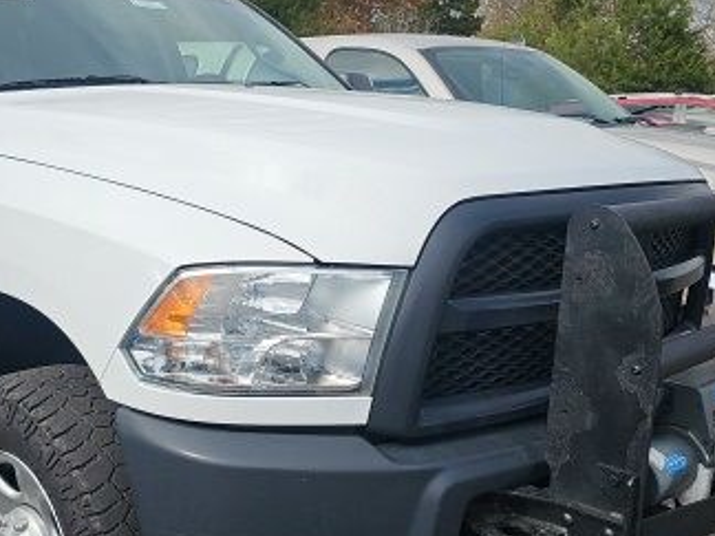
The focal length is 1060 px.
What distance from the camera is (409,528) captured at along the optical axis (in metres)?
2.01

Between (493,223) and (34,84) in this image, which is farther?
(34,84)

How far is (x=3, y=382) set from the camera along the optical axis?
2.44m

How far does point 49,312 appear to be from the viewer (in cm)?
230

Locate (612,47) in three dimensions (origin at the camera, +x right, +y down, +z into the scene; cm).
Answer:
(627, -545, 2721)

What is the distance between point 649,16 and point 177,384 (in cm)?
2714

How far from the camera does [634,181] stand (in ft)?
8.38

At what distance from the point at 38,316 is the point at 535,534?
4.23ft

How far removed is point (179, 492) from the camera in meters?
1.98

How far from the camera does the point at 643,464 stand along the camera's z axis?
6.93 ft

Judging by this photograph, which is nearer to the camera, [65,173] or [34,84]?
[65,173]

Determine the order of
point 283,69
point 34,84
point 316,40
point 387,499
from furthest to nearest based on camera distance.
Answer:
point 316,40, point 283,69, point 34,84, point 387,499

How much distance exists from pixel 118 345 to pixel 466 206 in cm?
76

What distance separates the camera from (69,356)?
2593 mm

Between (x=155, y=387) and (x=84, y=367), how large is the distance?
389mm

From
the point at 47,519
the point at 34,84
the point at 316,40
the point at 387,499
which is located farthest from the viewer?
the point at 316,40

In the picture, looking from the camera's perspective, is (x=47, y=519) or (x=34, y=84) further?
(x=34, y=84)

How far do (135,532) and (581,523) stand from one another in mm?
907

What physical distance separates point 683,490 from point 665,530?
5.2 inches

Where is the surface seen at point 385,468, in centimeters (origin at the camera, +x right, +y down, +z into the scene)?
(5, 38, 199)

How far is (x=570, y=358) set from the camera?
216 cm

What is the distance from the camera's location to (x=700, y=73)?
28420mm

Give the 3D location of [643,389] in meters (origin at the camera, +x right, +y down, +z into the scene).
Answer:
(0.55, 0.24, 2.10)
